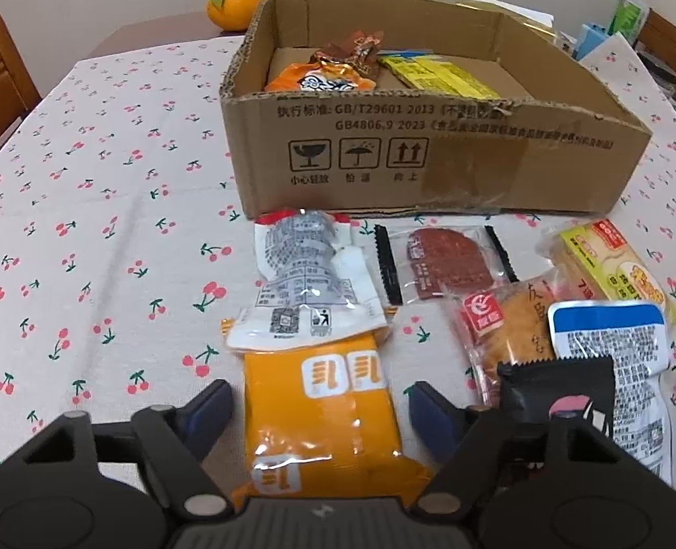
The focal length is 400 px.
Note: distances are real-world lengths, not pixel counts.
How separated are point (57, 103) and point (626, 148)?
50.8 cm

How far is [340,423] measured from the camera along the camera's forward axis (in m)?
0.126

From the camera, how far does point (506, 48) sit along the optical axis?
344 millimetres

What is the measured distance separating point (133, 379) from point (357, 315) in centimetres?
10.4

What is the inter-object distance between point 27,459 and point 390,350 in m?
0.146

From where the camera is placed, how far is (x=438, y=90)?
267 mm

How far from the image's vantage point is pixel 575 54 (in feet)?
1.450

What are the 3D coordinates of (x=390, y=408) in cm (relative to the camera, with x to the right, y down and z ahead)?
(1.8, 4.6, 13.1)

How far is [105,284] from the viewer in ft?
0.613

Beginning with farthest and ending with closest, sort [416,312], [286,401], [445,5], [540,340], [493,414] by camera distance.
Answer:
1. [445,5]
2. [416,312]
3. [540,340]
4. [286,401]
5. [493,414]

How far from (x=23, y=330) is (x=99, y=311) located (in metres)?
0.052

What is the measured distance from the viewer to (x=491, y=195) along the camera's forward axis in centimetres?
21.6

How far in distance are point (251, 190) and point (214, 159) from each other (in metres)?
0.076

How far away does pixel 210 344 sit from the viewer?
6.72 inches

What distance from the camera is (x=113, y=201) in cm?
22.6

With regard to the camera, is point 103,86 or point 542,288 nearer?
point 542,288

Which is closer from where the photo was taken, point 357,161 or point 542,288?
point 542,288

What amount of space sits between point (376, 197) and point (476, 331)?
0.092 m

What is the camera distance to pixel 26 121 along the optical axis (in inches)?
12.00

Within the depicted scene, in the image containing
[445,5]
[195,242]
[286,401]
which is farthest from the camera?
[445,5]

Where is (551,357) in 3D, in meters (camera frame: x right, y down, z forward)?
(0.092, 0.034, 0.150)

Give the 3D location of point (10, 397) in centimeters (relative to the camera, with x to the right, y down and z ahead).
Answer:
(-16.4, 6.0, 14.2)
